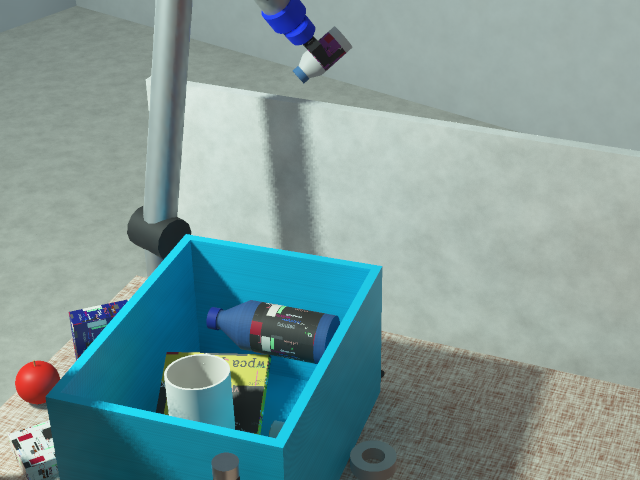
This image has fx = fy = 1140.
> Is the gap between the camera and the box located at (35,451) smaller than 0.87m?
No.
> In this photo, does the bottle located at (276,329) lie less than 1m from the point the shot was taken from?
No.
> Estimate the distance between the camera and the spot at (246,315).
~1.50m.
> camera to the spot at (150,339) distance pls
~1.58m.
> Compute the depth of the spot at (358,98) in camera coordinates.
~4.75m.
> Guess how far the spot at (250,264) is from the lens.
~1.64m.
> How far are the box located at (35,451) and the bottle located at (276,329) from each other?
~0.38m.
